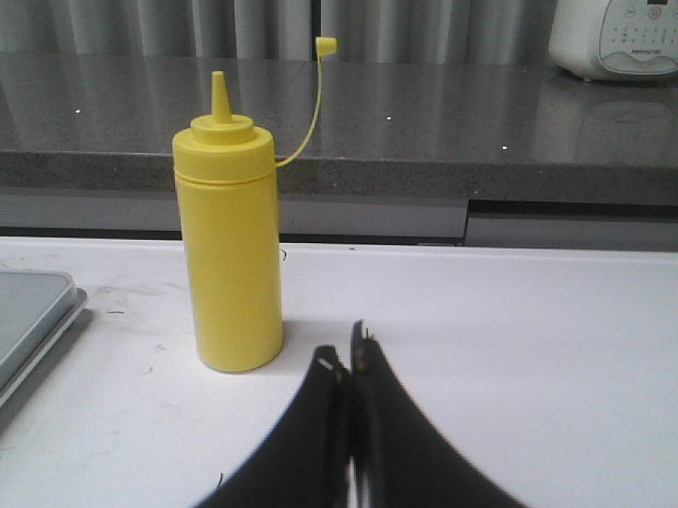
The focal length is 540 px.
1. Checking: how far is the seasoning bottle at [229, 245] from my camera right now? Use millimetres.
328 millimetres.
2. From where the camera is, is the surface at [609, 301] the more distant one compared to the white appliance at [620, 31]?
No.
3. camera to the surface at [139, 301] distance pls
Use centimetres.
46.5 centimetres.
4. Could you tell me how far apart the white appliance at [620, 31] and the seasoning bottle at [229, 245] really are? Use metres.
0.728 metres.
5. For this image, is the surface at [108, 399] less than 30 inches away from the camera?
Yes.
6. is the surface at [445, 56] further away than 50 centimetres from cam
Yes.
